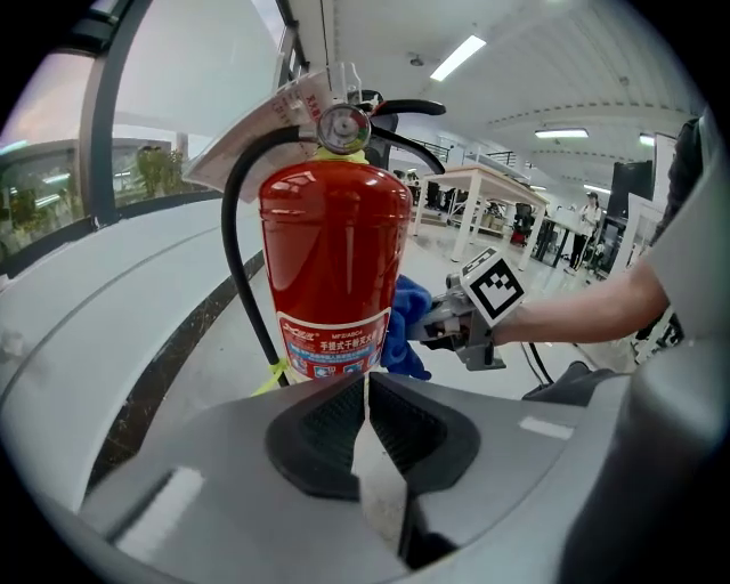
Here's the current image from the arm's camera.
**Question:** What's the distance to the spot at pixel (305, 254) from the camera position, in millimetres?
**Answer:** 107 millimetres

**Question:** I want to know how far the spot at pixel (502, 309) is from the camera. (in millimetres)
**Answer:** 165 millimetres

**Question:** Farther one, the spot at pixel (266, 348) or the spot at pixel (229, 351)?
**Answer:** The spot at pixel (229, 351)

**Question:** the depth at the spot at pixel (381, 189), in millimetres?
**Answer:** 98 millimetres

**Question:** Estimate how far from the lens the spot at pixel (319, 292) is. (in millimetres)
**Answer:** 119 millimetres

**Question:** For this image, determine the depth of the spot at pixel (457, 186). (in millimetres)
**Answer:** 1655 millimetres

